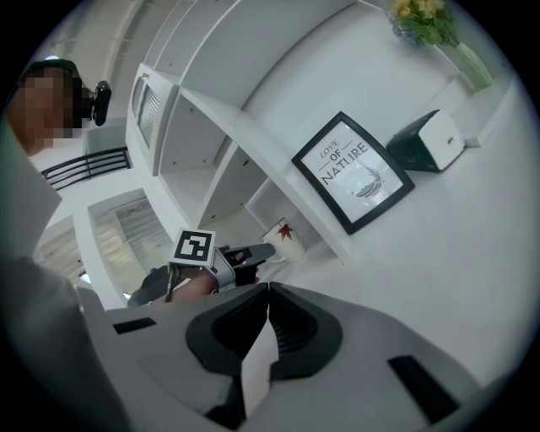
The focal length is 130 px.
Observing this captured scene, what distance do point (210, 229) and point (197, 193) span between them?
0.142 meters

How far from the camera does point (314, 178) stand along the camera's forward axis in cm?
25.2

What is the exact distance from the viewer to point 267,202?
485mm

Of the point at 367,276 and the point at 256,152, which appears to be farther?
the point at 256,152

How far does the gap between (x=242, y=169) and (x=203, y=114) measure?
24.6cm

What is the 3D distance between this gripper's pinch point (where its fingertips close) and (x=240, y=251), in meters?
0.125

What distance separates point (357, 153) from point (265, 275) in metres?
0.380

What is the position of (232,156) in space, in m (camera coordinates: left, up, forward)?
(0.060, 0.099, 0.193)

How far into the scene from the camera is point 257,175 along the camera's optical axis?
0.347 metres

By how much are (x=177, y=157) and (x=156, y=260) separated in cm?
429.6

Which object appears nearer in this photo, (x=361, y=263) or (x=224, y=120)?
(x=361, y=263)

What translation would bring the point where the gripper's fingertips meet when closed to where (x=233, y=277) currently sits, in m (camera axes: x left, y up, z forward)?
(0.049, -0.042, 0.079)

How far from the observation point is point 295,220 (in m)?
0.446

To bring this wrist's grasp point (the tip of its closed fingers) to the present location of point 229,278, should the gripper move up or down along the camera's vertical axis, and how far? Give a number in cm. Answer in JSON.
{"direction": "down", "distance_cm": 4.3}

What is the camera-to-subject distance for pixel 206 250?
0.600 ft

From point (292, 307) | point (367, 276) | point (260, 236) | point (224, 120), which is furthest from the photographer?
point (260, 236)

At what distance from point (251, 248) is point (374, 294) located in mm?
202

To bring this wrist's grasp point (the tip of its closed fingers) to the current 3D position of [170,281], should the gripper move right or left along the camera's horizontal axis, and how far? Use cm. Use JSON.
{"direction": "left", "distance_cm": 14.7}

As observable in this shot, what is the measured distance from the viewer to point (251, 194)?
0.452 metres

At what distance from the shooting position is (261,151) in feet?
0.595

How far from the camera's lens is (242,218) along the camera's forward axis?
18.47 inches

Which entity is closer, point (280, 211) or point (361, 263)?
point (361, 263)

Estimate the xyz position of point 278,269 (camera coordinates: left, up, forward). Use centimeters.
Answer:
(-2.3, -14.3, 32.8)

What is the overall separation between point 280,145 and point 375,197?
11.90 inches

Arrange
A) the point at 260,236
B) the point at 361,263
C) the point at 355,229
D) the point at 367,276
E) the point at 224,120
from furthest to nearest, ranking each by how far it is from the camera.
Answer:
the point at 260,236 → the point at 355,229 → the point at 224,120 → the point at 361,263 → the point at 367,276

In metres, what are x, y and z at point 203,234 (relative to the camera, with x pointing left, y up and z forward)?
(0.110, -0.031, 0.199)

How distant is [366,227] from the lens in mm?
200
